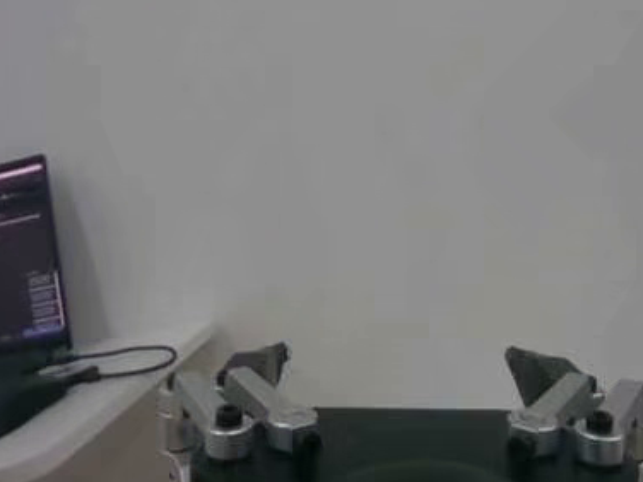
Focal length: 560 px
**What's the 3D distance point 47,64 to point 228,72?**
Somewhere around 24.3 centimeters.

**how far apart point 409,368 and point 9,183**
I'd say 55.2 centimeters.

**the depth at point 534,99?**
Looks like 63.8 centimeters.

**What's the distance to point 409,368 from the camera position?**
71.2 centimeters or so.

